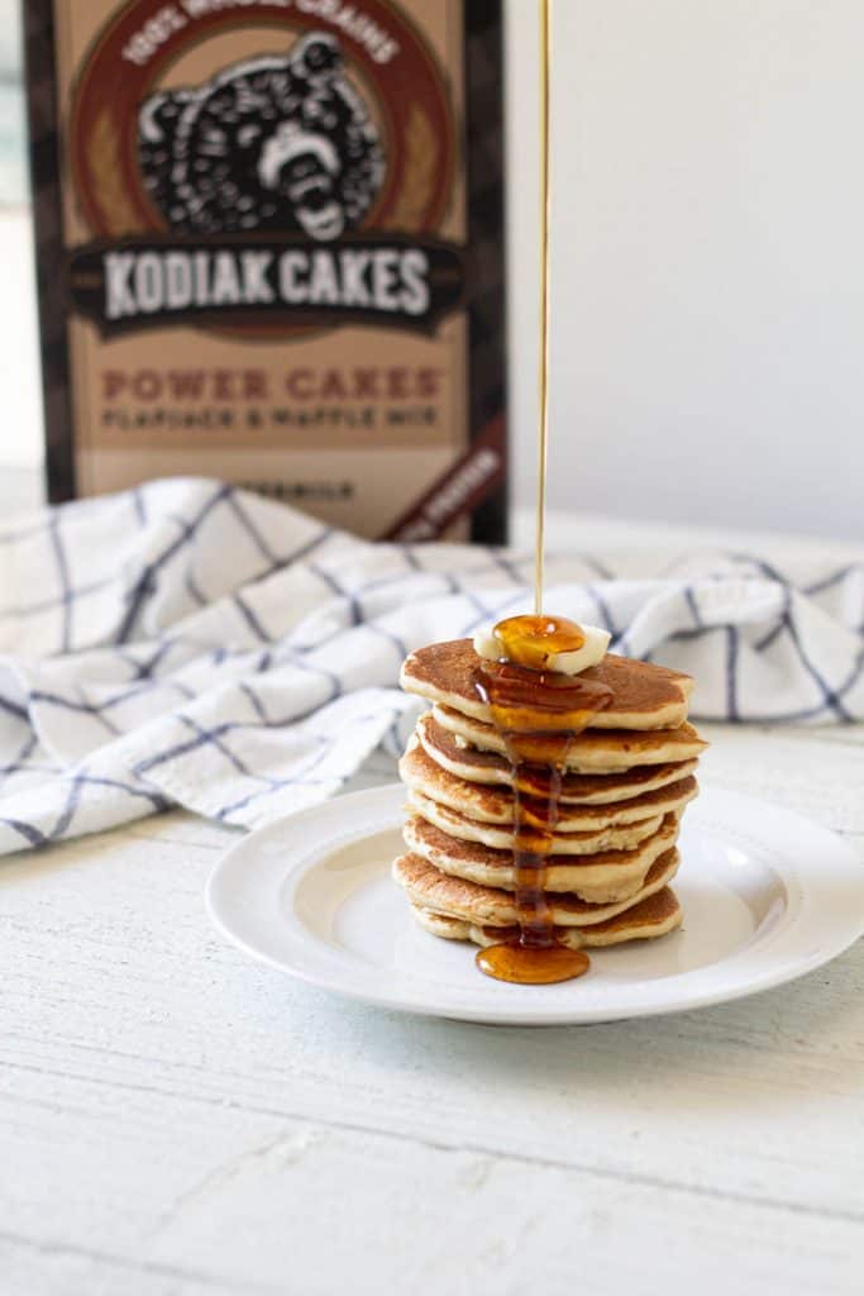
- From end to end, how long is the top pancake near [617, 672], in cm? Tell me briefly.
- Around 9.0 cm long.
- what is distance of the pancake near [505, 800] to the camera
Use cm. Tell me briefly.
- It's roughly 80.9 cm from the lens.
- Give me the longest visible dimension of the pat of butter. Use cm. Tell me briefly.
- 4.1 cm end to end.
- What gripper opening do I need for the stack of pancakes, in cm? Tell me briefly.
- My estimate is 8.9 cm.
- Please estimate the real-world length of the pancake near [505, 800], taking its longest visible dimension. Use cm. Tell me briefly.
- Looks like 8.8 cm.
- Please report the distance between the lens and the stack of pancakes. Use cm. Tell me briefly.
- Maybe 80.7 cm.
